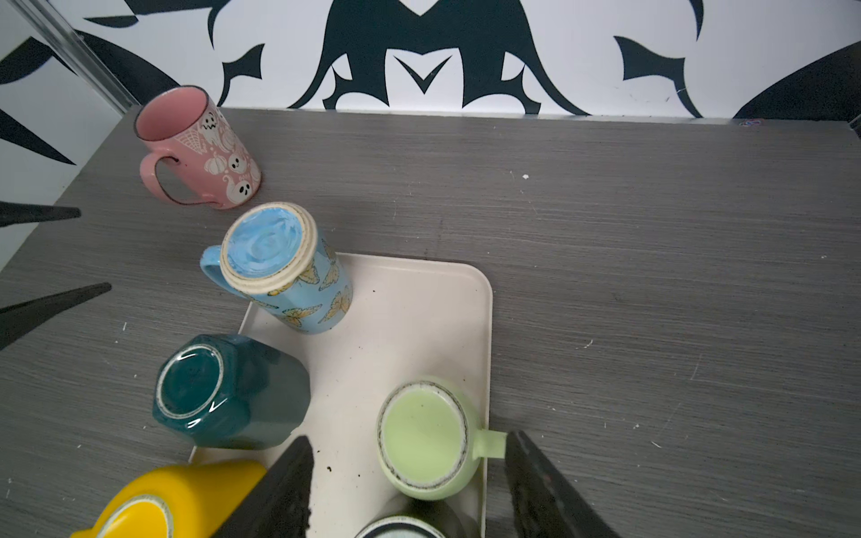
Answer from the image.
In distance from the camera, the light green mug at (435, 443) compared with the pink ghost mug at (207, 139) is closer.
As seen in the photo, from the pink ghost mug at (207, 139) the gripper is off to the right.
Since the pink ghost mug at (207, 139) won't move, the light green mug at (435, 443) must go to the left in the image to meet it.
